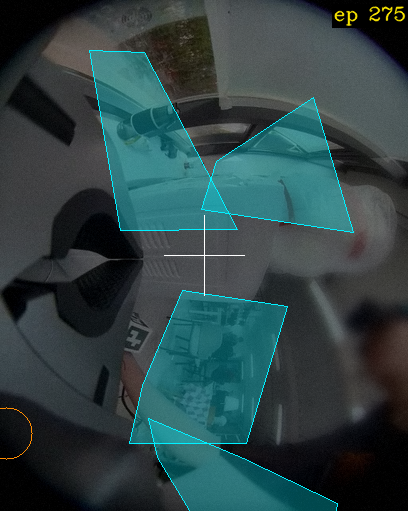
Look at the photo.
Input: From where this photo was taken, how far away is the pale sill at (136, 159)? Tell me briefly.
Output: Looks like 45.0 centimeters.
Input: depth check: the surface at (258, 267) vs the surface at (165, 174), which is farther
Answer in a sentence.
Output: The surface at (165, 174) is more distant.
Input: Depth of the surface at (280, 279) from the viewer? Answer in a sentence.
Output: The depth is 359.1 centimeters.
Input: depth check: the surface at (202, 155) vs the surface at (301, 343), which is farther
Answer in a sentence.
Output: The surface at (301, 343), it's more distant.
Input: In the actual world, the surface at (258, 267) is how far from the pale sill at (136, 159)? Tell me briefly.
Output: Approximately 68.7 centimeters.
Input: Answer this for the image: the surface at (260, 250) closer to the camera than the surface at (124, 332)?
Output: No.
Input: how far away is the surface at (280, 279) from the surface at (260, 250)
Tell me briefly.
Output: Best guess: 431.7 centimeters.
